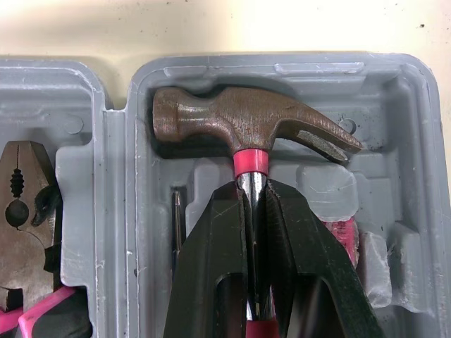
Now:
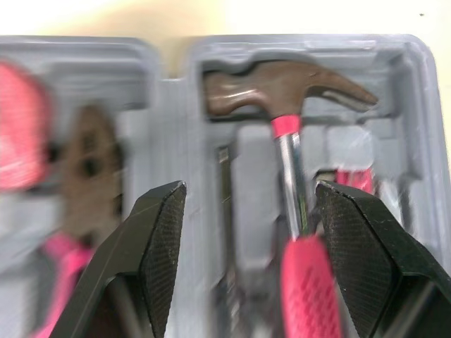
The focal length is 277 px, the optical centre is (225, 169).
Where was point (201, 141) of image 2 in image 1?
[148, 183]
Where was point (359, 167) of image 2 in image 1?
[339, 216]
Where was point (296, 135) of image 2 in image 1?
[261, 175]
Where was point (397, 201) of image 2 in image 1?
[386, 257]
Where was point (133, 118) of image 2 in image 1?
[72, 155]
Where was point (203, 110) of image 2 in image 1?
[152, 145]
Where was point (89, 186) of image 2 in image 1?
[17, 234]
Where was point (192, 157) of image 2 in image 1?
[138, 202]
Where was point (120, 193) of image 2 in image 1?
[53, 245]
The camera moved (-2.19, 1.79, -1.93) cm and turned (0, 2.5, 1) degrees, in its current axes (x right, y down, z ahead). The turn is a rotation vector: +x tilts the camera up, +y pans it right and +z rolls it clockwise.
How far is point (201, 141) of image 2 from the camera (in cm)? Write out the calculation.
In image 1: (148, 183)
Lens distortion: small
Corrected for the turn = (148, 183) rotated by (0, -2.5, -1) degrees = (135, 185)
Parallax in x = 135 - 201 = -66 px
Pixels from centre = 135 - 225 = -90 px
Depth = (focal length * move right - pixels from centre * move ahead) / parallax = (277 * (-2.19) - (-90) * (-1.93)) / (-66) = (-606.63 - 173.7) / (-66) = -780.33 / (-66) = 11.8 cm
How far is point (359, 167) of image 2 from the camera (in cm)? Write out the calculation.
In image 1: (339, 216)
Lens distortion: small
Corrected for the turn = (339, 216) rotated by (0, -2.5, -1) degrees = (326, 213)
Parallax in y = 213 - 167 = 46 px
Pixels from centre = 213 - 169 = 44 px
Depth = (focal length * move down - pixels from centre * move ahead) / parallax = (277 * 1.79 - 44 * (-1.93)) / 46 = (495.83 - (-84.92)) / 46 = 580.75 / 46 = 12.6 cm
